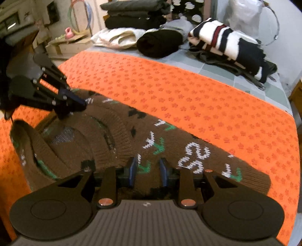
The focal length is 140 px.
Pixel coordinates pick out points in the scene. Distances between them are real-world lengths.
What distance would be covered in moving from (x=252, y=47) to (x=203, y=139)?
1.248ft

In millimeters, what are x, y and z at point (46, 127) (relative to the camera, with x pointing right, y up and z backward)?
(-203, 1, -228)

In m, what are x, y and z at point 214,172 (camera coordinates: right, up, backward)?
(0.046, -0.031, -0.085)

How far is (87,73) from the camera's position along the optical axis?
14.17 inches

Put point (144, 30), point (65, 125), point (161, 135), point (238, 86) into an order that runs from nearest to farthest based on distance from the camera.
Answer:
point (161, 135), point (65, 125), point (238, 86), point (144, 30)

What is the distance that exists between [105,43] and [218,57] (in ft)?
1.343

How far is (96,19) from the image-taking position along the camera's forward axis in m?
1.997

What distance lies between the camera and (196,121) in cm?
22.8

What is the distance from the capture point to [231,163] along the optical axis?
14.2 cm

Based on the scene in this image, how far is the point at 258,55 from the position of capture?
27.8 cm

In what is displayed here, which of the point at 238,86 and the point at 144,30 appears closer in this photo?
the point at 238,86

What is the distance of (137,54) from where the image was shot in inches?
16.31

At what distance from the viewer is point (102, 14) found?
6.462ft

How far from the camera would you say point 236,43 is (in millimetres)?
289

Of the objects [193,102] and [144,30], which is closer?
[193,102]

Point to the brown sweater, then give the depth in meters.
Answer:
[117, 132], 0.191 meters

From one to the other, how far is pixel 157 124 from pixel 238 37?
430 mm

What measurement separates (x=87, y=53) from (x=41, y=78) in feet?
1.196
